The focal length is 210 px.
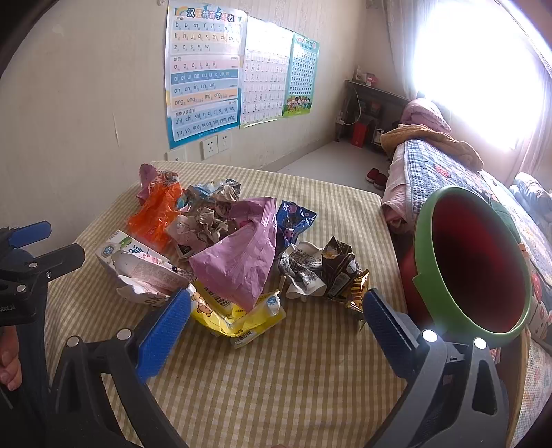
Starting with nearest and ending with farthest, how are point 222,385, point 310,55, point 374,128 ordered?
point 222,385 < point 310,55 < point 374,128

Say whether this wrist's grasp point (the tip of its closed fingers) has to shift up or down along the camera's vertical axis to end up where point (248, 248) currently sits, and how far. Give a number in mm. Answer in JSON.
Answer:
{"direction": "up", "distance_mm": 22}

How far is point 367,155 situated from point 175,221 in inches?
84.76

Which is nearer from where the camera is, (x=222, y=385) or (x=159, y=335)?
(x=159, y=335)

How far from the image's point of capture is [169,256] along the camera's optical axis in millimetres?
265

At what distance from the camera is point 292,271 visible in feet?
0.757

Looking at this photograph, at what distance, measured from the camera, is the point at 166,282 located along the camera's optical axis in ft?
0.575

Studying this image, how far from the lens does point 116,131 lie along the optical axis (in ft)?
1.507

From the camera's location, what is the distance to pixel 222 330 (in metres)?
0.167

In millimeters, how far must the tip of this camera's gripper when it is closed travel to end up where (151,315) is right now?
77

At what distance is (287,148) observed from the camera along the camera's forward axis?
1.439 metres

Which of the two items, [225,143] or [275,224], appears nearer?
[275,224]

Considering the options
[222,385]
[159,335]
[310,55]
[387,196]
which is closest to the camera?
[159,335]

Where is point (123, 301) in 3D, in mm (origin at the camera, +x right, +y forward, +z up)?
(-190, 203, -86)

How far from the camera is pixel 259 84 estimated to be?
874mm

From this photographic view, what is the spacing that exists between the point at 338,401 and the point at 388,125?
8.625ft

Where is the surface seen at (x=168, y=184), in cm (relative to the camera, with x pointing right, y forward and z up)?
(-16.0, 27.9, 7.1)

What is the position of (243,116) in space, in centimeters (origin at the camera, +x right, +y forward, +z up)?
(-16.0, 91.9, 56.9)

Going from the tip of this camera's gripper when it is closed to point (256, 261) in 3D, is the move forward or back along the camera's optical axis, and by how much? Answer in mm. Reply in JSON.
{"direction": "forward", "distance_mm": 70}

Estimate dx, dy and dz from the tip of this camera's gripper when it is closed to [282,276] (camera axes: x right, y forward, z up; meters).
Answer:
(0.006, 0.109, -0.013)

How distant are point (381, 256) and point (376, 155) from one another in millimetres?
2132

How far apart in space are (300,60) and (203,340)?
1.472 metres

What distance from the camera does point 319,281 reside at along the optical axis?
0.213 m

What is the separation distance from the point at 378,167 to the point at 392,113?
2.900 feet

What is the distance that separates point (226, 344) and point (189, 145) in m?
0.788

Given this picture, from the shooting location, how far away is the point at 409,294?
24.1 cm
